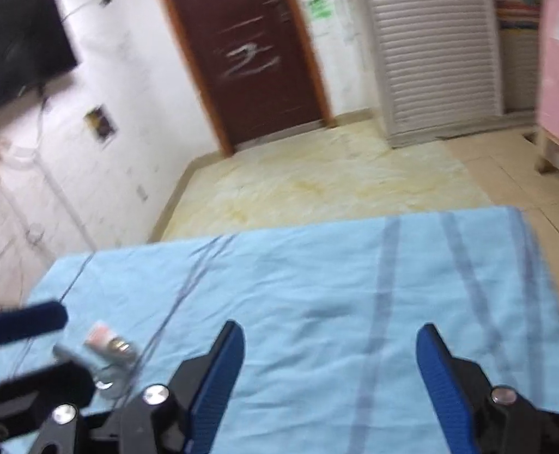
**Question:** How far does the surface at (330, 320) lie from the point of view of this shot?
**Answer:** Approx. 0.20 metres

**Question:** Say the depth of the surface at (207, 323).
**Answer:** Approx. 0.23 metres

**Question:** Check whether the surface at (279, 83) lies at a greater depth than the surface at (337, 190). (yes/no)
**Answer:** Yes

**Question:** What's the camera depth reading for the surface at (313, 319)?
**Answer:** Approx. 0.20 metres

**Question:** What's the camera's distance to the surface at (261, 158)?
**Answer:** Approx. 2.40 metres

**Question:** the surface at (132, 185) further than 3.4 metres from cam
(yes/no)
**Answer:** No

